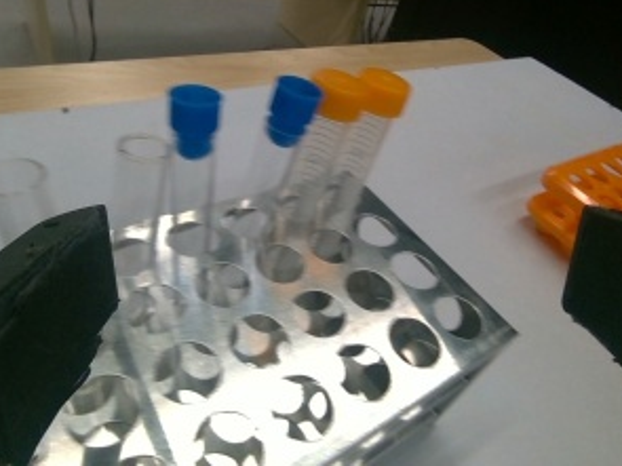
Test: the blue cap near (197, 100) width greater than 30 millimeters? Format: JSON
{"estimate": false}
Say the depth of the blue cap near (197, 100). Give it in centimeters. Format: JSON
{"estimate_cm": 13.4}
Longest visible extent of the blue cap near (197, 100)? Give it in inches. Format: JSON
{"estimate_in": 0.8}
